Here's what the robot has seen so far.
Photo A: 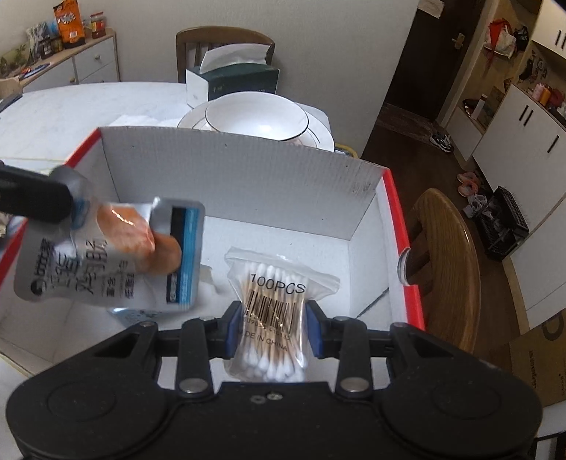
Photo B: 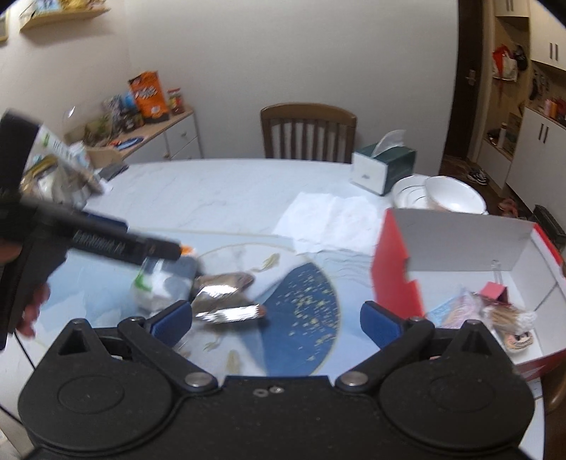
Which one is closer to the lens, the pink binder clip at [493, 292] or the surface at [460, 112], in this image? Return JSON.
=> {"result": "pink binder clip at [493, 292]"}
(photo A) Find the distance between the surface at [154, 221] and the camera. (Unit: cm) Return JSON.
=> {"result_cm": 14.4}
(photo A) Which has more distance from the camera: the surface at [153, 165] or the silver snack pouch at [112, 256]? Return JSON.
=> {"result": "surface at [153, 165]"}
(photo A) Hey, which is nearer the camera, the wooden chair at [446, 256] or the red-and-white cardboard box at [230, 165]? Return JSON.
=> {"result": "red-and-white cardboard box"}
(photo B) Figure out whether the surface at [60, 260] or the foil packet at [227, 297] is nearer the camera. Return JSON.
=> {"result": "surface at [60, 260]"}
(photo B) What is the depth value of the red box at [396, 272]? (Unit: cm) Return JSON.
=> {"result_cm": 25.2}
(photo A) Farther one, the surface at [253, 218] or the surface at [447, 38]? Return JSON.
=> {"result": "surface at [447, 38]"}
